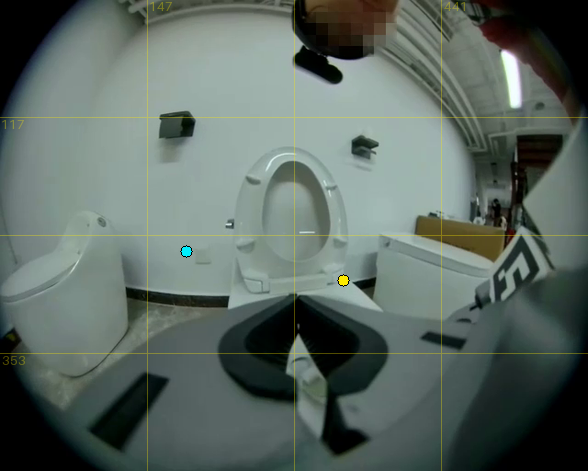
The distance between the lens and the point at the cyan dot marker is 65.1 cm.
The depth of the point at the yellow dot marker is 45.2 cm.
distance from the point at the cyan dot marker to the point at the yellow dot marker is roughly 80.3 cm
